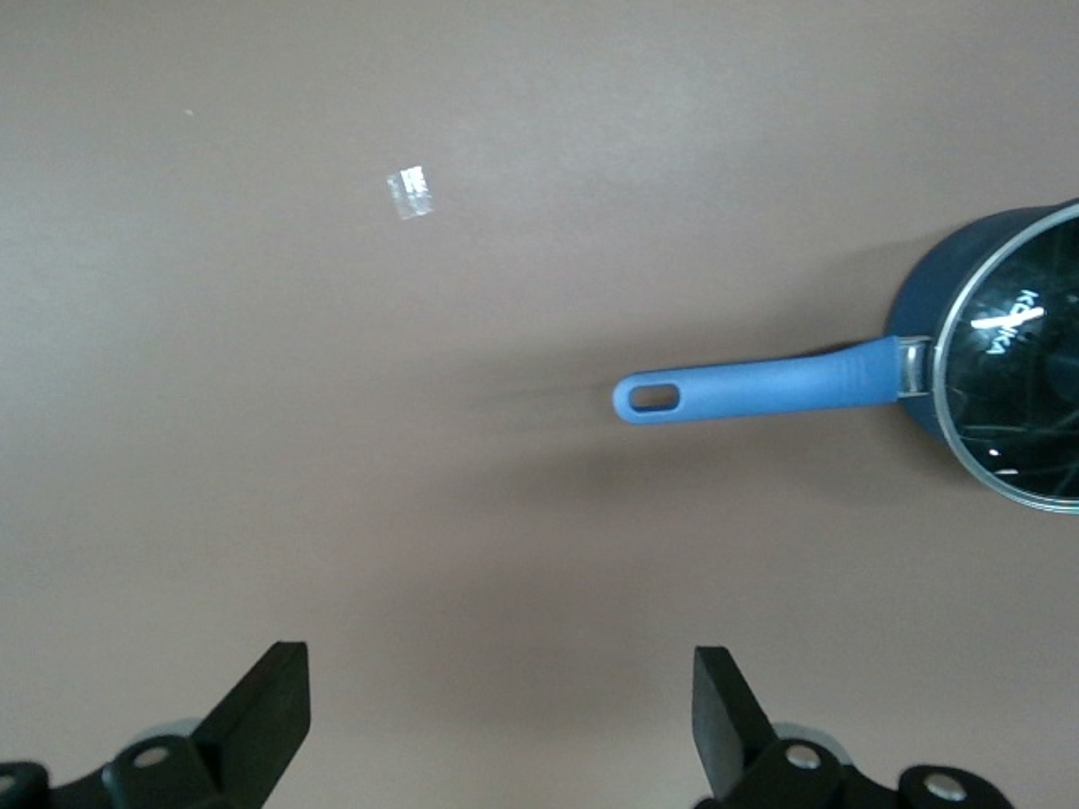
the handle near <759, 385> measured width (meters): 0.03
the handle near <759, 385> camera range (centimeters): 35
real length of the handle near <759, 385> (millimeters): 176
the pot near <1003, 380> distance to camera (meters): 0.37
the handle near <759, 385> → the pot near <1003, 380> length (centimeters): 14
